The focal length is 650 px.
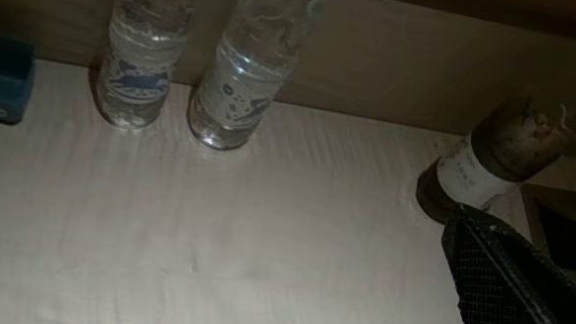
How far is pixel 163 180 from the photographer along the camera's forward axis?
0.570 m

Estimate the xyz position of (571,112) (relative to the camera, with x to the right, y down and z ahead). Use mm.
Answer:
(206, -34, 538)

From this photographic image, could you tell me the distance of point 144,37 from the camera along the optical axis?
1.620 feet

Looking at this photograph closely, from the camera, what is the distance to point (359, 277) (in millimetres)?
593

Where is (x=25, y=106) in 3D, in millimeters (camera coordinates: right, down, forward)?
(-231, -51, 545)

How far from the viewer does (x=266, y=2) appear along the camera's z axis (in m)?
0.481

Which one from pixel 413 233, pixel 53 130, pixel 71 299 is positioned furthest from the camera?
pixel 413 233

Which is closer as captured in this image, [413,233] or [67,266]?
[67,266]

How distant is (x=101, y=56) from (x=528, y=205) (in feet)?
1.488

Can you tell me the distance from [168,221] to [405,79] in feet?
0.862

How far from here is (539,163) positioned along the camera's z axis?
577mm

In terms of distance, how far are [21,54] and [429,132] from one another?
1.372 ft

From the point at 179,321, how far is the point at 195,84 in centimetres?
24.0

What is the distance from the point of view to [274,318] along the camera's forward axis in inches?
21.29

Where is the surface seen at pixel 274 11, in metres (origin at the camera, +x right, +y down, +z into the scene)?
(-0.012, -0.107, 0.484)

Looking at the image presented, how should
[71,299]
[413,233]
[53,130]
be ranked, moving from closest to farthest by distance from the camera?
[71,299] → [53,130] → [413,233]

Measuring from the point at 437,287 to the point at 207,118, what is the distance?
26.2 centimetres

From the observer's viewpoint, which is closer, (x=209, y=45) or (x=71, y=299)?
(x=71, y=299)

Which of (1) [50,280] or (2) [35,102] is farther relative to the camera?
(2) [35,102]

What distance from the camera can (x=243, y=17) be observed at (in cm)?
49.6

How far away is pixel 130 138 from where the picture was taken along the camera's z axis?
1.903ft

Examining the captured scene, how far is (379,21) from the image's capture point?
581 mm

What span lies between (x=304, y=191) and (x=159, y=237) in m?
0.151
